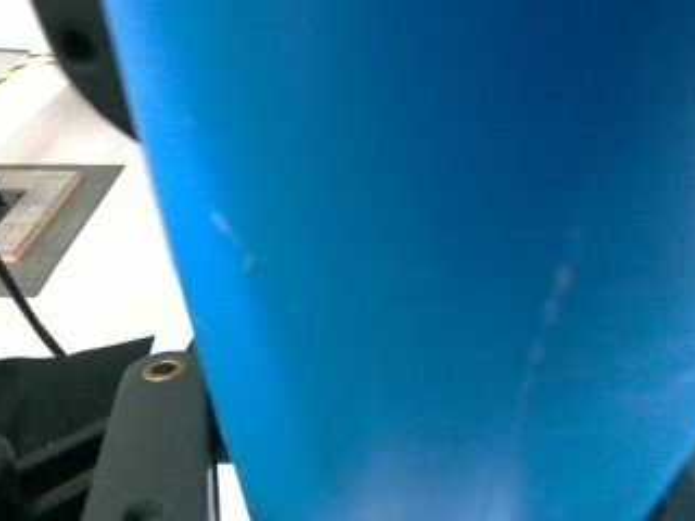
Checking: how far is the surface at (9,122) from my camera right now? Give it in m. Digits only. 1.951
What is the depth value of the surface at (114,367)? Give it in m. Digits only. 0.348
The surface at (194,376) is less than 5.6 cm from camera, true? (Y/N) N
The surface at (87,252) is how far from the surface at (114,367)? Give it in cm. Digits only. 112.5
